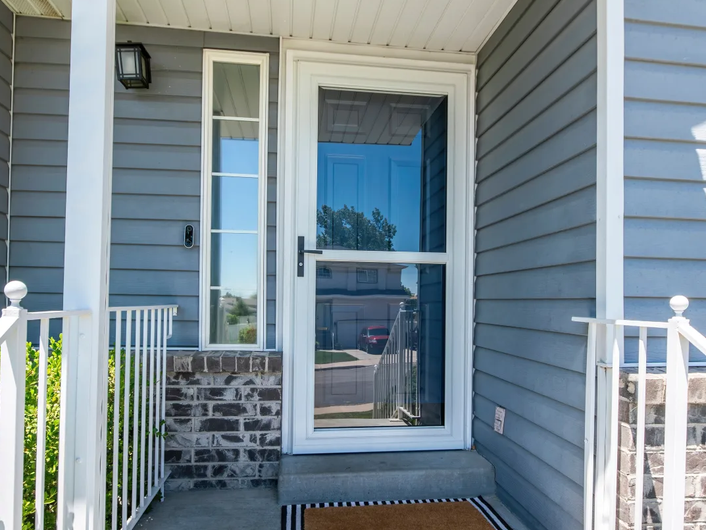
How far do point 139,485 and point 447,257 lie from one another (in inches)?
77.4

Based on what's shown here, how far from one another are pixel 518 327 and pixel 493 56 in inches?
58.0

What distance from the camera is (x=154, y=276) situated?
9.05ft

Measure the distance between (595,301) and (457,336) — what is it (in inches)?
46.5

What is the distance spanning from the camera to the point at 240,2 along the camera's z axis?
2.59m

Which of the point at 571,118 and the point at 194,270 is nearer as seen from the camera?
the point at 571,118

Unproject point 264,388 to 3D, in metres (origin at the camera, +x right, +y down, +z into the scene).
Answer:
(-0.47, 0.66, 2.66)

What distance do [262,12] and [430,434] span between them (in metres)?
2.44

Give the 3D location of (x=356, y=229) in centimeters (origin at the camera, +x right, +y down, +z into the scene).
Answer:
(3, -20, 293)

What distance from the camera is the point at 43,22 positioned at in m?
2.80

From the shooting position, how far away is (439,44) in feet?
9.62

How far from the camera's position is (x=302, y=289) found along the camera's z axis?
2829 millimetres

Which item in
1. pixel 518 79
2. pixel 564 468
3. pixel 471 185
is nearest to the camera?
pixel 564 468

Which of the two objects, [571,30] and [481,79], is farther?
[481,79]

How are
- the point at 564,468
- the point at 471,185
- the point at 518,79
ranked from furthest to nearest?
the point at 471,185, the point at 518,79, the point at 564,468

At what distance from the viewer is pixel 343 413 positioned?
9.36 feet

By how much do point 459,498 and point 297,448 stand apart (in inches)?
35.9

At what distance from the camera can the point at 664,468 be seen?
1.40 m

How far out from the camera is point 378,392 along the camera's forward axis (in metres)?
2.90

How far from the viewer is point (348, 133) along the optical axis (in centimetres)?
296

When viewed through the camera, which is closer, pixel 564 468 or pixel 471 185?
pixel 564 468

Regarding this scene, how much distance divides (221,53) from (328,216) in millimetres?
1059

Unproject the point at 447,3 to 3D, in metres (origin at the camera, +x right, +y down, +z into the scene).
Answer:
(0.46, -1.26, 2.54)
